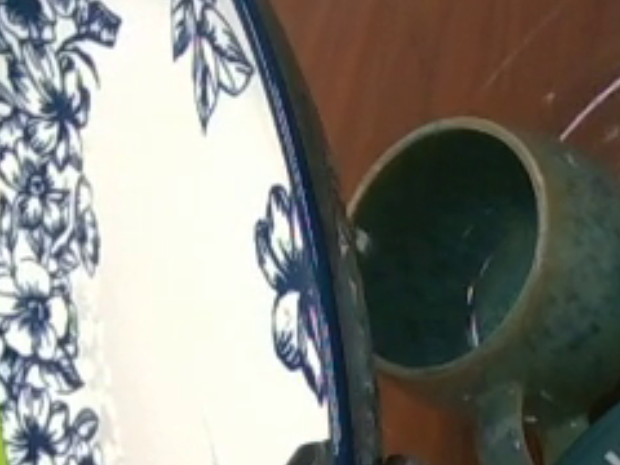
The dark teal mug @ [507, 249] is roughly 11.3 centimeters across.
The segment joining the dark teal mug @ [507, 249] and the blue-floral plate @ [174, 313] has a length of 20.6 centimeters.
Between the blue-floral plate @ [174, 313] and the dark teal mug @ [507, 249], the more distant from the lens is the dark teal mug.
